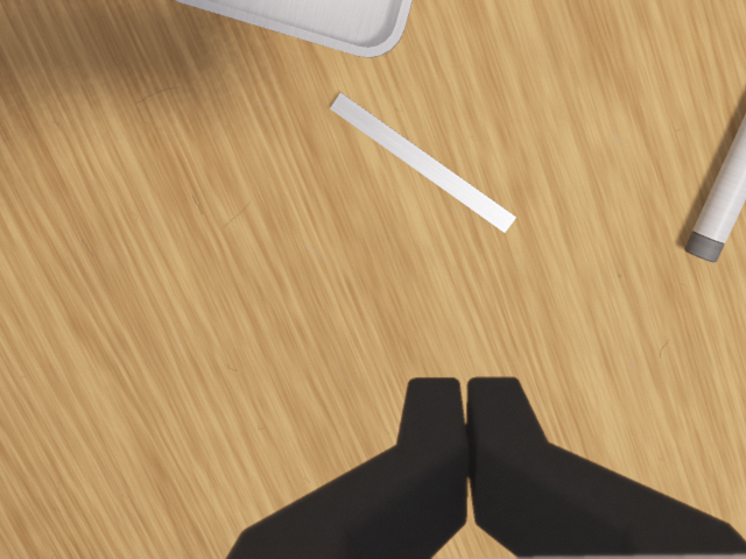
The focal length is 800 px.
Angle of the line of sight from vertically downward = 14 deg
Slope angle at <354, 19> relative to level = 0 deg
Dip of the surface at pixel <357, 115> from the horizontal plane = 1 deg
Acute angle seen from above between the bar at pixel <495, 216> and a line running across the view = 35 deg
